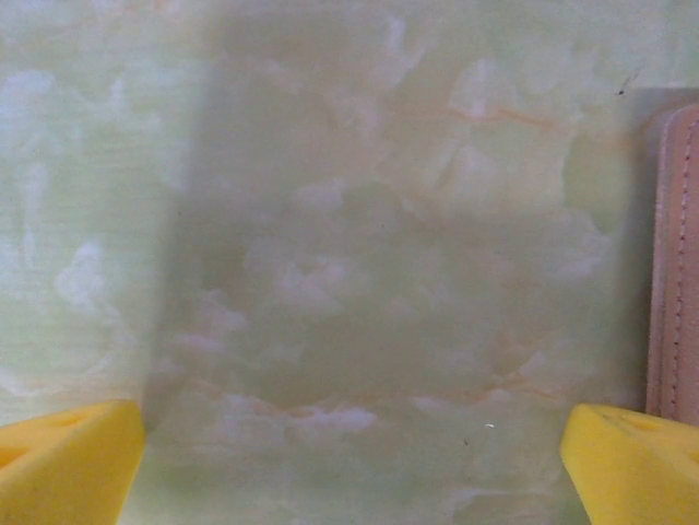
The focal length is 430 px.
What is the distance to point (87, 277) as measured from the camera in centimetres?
9.4

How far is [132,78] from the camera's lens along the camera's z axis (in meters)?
0.090

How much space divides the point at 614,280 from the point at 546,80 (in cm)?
4.4

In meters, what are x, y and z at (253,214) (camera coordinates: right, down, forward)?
(-0.020, -0.010, 0.091)

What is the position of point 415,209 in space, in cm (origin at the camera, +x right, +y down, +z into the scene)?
(1.4, -1.1, 9.0)

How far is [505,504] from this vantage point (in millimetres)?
94

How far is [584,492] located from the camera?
8.5 cm

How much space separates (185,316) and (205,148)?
37 millimetres

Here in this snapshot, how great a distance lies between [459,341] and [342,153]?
0.047m

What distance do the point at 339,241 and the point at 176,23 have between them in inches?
2.23

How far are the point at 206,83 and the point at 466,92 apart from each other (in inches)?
2.13

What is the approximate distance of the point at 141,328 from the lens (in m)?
0.094

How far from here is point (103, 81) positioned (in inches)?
3.55

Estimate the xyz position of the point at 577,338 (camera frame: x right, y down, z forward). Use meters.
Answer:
(0.048, 0.016, 0.091)

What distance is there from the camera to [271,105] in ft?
0.293

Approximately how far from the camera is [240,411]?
3.73 inches

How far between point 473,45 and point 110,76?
0.076 meters

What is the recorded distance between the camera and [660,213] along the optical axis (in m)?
0.084
